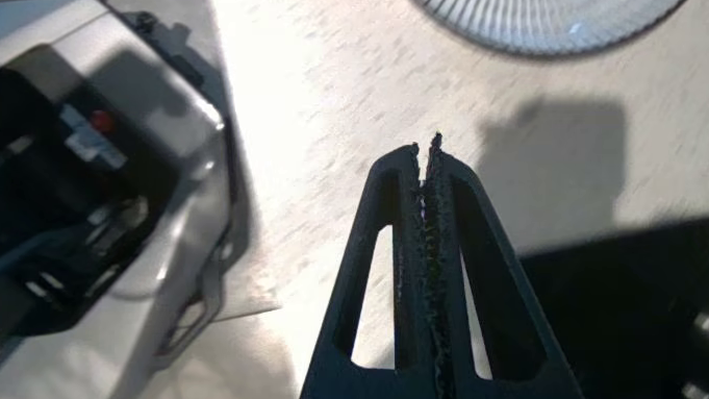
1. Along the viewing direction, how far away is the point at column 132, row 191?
The camera is separated from the point at column 132, row 191 by 35.0 in.
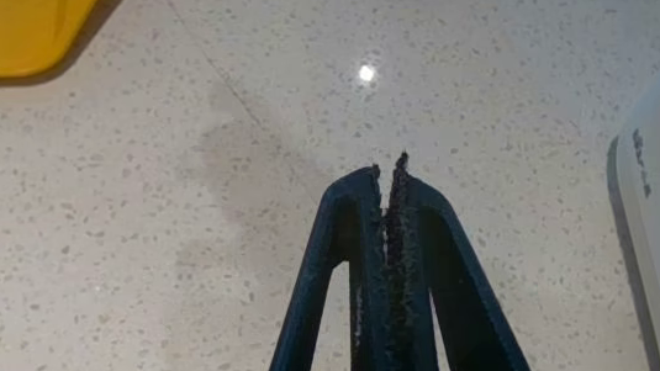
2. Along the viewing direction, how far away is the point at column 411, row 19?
The camera is separated from the point at column 411, row 19 by 17.6 in.
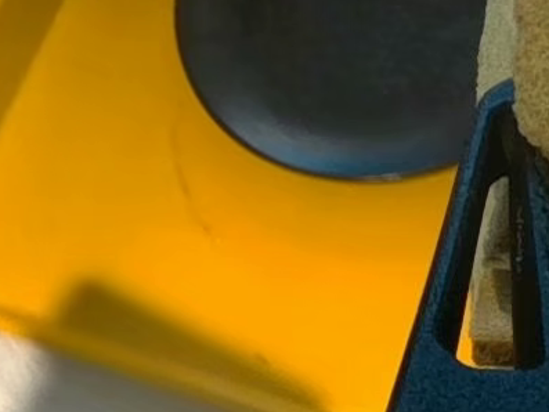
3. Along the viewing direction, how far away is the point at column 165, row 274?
The camera is separated from the point at column 165, row 274 by 17.5 in.
